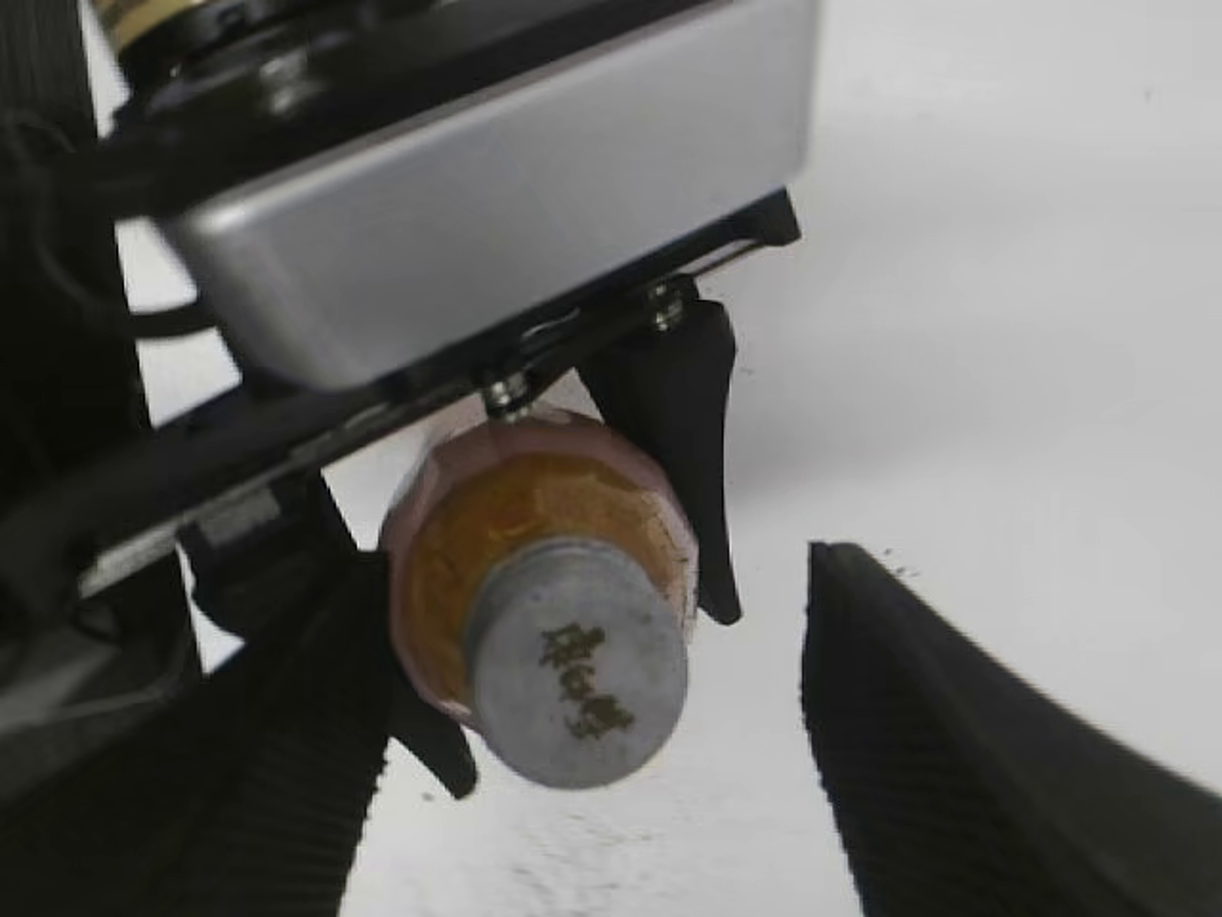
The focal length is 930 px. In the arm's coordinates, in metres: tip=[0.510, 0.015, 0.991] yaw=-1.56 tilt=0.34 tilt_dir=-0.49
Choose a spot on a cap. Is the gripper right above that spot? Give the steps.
Cap: pixel (577, 661)
Spot straight below the gripper: (606, 620)
Offset right in the picture ≈ -0.004 m
Offset up in the picture ≈ -0.003 m
Picture right, in the arm's axes = (cos(yaw), sin(yaw)) = (cos(-1.56), sin(-1.56)) = (0.011, -1.000)
Picture up, in the arm's axes = (-sin(yaw), cos(yaw)) = (1.000, 0.011)
Move = offset right × picture right + offset up × picture up = -0.004 × (0.011, -1.000) + (-0.003) × (1.000, 0.011) = (-0.003, 0.004) m
New position = tip + move = (0.510, 0.015) + (-0.003, 0.004) = (0.507, 0.019) m
Length of the move = √((-0.003)² + 0.004²) = 0.005 m
Lined up (within 0.02 m)? 0.005 < 0.02, so yes
